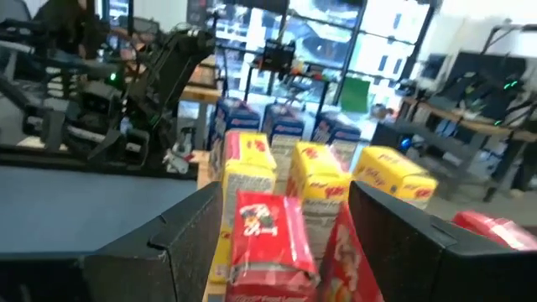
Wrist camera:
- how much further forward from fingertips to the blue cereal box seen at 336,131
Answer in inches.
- 10.6 inches
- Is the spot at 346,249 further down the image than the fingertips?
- yes
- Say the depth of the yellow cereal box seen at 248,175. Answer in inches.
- 8.3 inches
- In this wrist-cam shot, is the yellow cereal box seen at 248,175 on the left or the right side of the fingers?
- left
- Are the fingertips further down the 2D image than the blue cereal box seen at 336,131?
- yes
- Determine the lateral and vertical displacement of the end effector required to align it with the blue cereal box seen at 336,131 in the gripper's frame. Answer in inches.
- 3.4 inches right; 2.1 inches down
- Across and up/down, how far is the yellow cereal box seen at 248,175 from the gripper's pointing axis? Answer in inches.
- 1.0 inches left; 1.5 inches down
